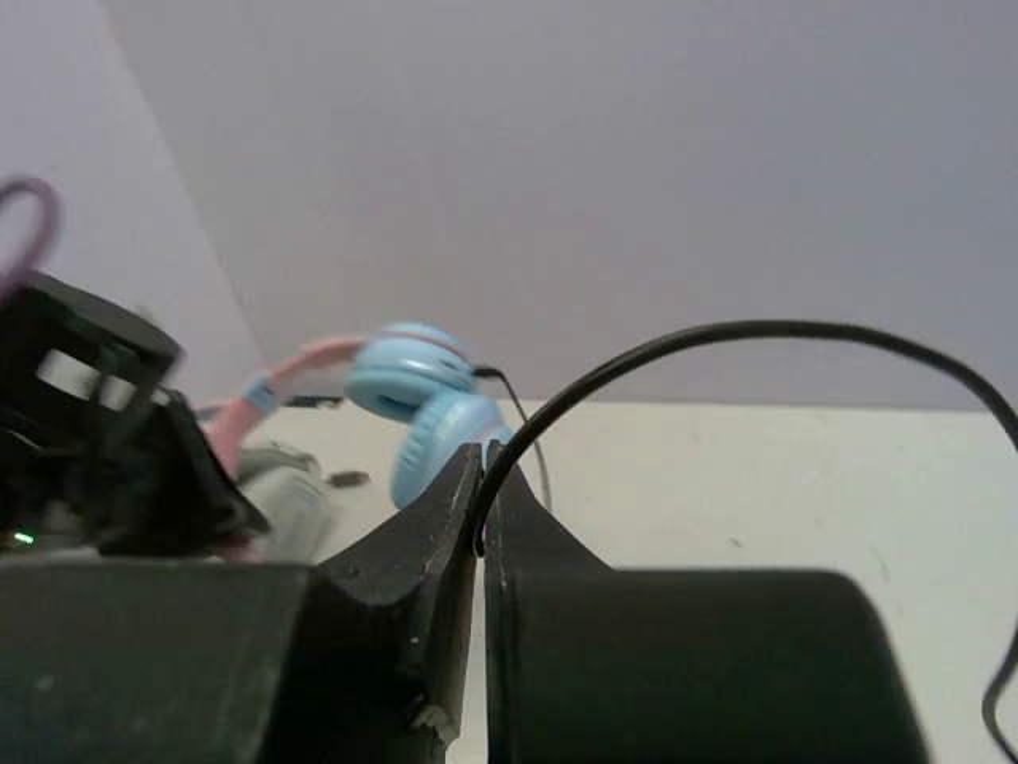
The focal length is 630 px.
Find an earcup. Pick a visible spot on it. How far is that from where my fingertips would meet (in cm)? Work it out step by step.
Where the fingertips would meet: at (483, 461), depth ≈ 14.9 cm
Earcup: at (454, 420), depth ≈ 36.9 cm
Forward = object depth − fingertip depth = 36.9 − 14.9 = 22.0 cm
Right of the fingertips ≈ -2.6 cm
Down from the fingertips ≈ 0.1 cm
Distance = √(forward² + right² + down²) = √(22.0² + (-2.6)² + 0.1²) = 22.2 cm
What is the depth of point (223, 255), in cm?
91.2
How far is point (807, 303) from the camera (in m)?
0.62
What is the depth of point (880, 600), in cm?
45.9
